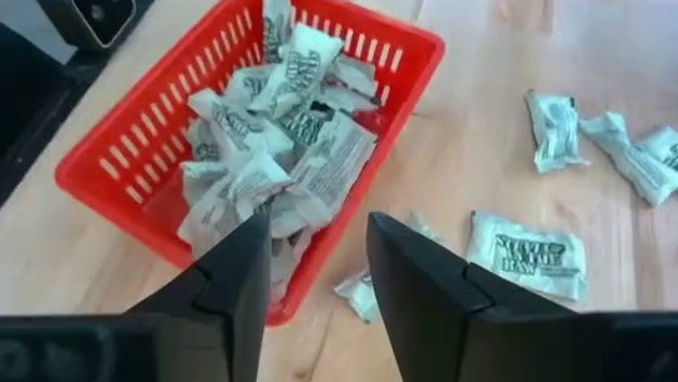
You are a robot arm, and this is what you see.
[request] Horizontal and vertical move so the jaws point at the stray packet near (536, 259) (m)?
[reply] 0.108 m right, 0.054 m down
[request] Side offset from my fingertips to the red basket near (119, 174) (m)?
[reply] 0.090 m left
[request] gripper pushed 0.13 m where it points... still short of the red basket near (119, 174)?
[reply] No
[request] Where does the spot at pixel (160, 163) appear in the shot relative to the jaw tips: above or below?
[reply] Above
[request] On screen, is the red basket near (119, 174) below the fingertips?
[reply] No
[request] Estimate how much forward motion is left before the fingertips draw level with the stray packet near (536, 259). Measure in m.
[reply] 0.070 m
